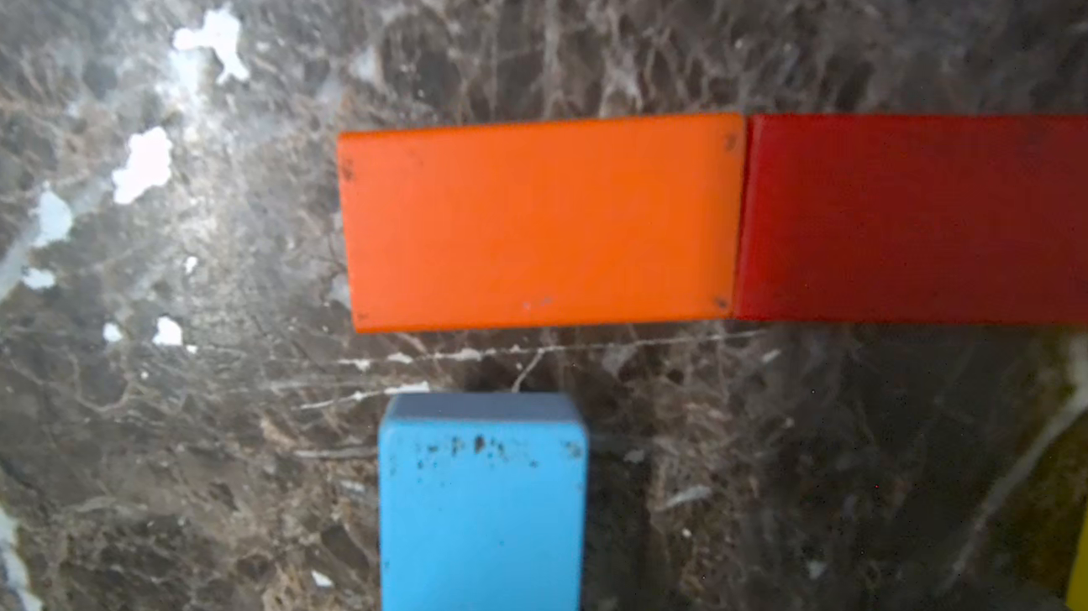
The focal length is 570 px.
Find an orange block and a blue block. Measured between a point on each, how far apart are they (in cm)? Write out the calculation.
Orange block: at (564, 220), depth ≈ 8.6 cm
Blue block: at (486, 457), depth ≈ 7.7 cm
Offset in the image plane ≈ 3.4 cm
Depth offset = 8.6 − 7.7 = 0.9 cm
Total distance = √(offset in the image plane² + depth offset²) = √(3.4² + 0.9²) = 3.5 cm
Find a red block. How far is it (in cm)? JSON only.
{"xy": [917, 220], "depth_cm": 8.5}
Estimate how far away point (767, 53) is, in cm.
9.3
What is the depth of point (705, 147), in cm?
8.3
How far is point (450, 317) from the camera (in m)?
0.090
